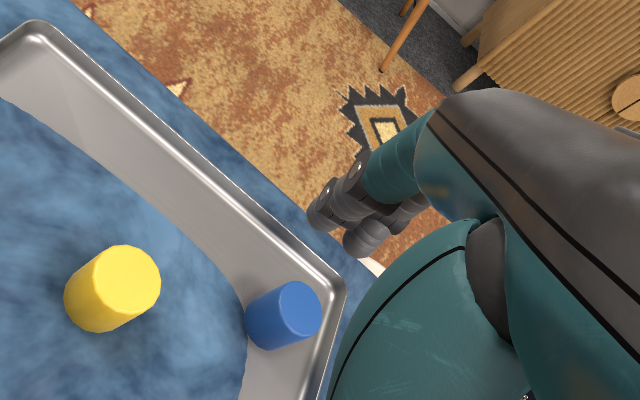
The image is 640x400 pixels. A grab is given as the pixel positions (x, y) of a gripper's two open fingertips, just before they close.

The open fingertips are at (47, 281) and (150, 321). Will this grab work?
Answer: Yes

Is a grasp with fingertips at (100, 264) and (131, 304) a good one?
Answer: No

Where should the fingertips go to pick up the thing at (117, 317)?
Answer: [[71, 250], [134, 339]]

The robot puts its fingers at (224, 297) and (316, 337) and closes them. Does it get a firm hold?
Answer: Yes

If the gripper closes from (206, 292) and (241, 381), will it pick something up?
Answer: No

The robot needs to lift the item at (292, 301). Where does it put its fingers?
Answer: [[256, 280], [289, 361]]

